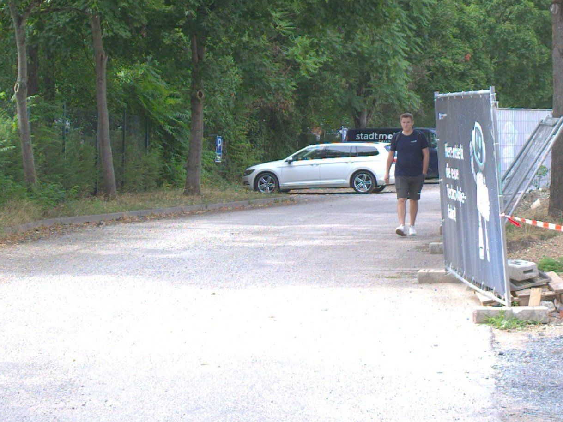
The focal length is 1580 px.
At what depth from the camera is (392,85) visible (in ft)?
179

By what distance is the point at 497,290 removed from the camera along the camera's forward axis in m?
14.9

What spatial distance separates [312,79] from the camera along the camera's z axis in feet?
169

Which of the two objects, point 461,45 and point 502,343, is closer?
point 502,343

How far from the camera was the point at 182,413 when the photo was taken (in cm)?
910

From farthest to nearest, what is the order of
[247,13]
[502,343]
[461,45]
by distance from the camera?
[461,45] → [247,13] → [502,343]

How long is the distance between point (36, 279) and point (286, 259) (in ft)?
12.5

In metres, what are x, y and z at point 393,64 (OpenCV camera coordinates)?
(3.71, -4.84, 52.54)

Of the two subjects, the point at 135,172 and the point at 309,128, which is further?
the point at 309,128

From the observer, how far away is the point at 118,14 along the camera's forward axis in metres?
29.5

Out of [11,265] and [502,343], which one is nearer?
[502,343]

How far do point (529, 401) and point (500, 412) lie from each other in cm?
58

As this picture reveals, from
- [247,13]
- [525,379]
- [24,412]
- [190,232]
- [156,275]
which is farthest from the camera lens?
[247,13]

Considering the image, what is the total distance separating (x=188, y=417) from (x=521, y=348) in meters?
3.73

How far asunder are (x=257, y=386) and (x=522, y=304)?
3.98 meters

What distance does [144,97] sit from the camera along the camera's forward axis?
134ft

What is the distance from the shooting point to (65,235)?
917 inches

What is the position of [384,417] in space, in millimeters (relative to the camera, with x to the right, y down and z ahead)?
(585, 1173, 9086)

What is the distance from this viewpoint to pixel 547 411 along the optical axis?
9.42 m

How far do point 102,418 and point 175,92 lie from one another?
1270 inches

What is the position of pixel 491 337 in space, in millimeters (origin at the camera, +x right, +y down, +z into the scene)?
(1654, 992, 12537)

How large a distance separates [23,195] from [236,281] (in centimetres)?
933

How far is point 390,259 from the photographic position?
1963 centimetres
